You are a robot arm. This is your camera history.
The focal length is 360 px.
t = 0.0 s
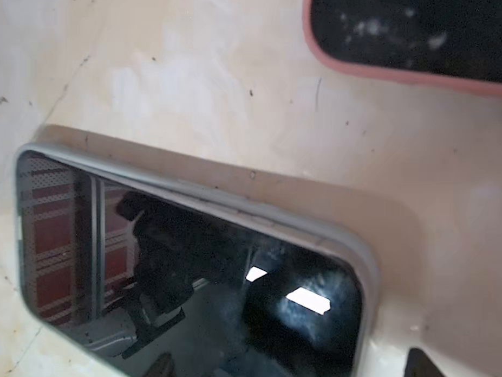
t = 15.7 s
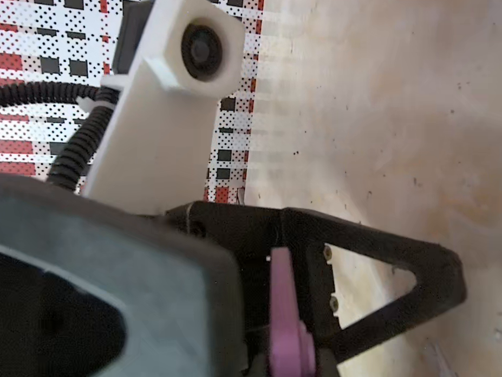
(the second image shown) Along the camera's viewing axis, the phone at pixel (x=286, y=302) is 0.094m out.
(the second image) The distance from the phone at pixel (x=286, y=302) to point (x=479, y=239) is 0.073m.
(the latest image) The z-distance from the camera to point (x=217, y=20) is 0.142m.
